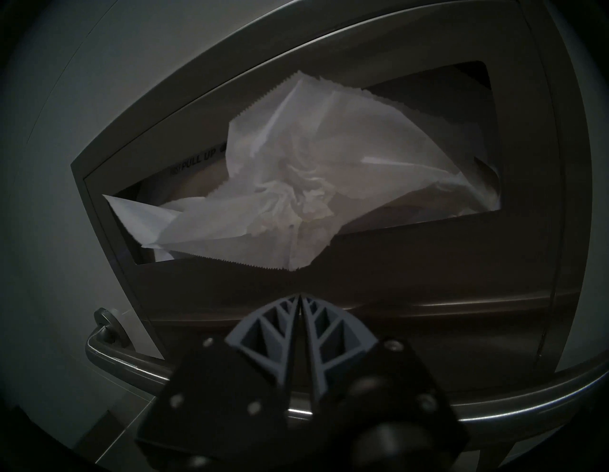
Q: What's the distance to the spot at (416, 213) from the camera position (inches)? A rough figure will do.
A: 5 in
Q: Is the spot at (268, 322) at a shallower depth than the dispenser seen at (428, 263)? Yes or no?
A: yes
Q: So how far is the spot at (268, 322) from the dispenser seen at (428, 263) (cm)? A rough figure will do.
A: 10 cm
